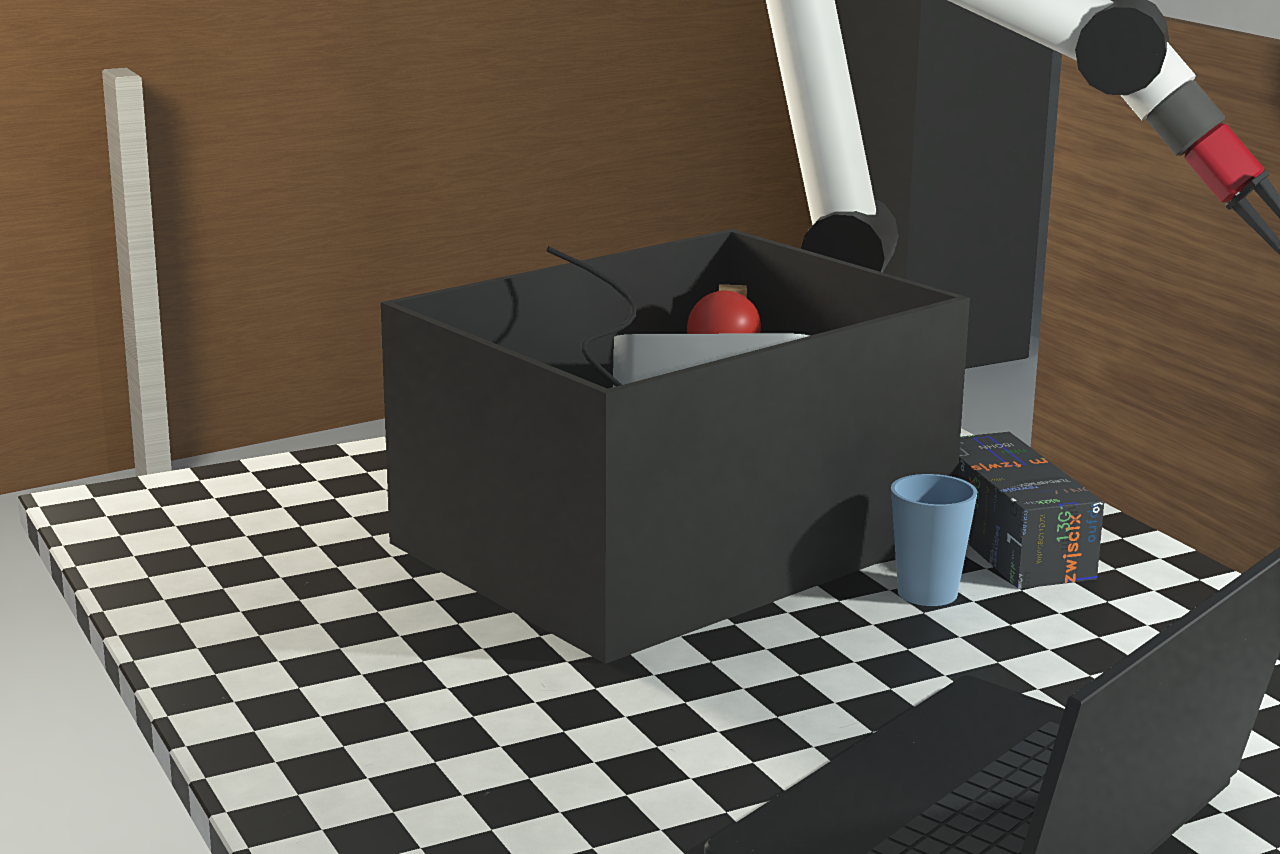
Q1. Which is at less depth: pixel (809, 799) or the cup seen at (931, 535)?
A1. Pixel (809, 799).

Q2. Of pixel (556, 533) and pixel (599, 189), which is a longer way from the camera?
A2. Pixel (599, 189).

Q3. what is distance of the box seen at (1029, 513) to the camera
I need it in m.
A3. 1.65 m.

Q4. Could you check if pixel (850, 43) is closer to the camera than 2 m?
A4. No.

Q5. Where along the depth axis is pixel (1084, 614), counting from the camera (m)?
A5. 1.63 m.

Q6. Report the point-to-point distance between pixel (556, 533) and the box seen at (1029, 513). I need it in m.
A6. 0.40 m.

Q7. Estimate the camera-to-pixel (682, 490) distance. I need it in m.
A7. 1.54 m.

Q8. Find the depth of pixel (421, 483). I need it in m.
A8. 1.69 m.

